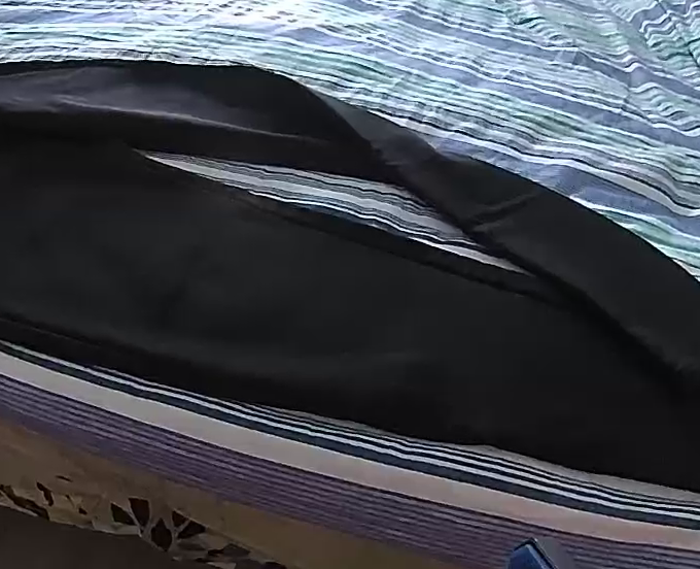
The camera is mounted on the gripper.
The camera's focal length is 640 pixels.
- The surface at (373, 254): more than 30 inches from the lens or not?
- no
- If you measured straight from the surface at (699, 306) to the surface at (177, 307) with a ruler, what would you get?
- 15.6 inches
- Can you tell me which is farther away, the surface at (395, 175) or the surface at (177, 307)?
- the surface at (395, 175)
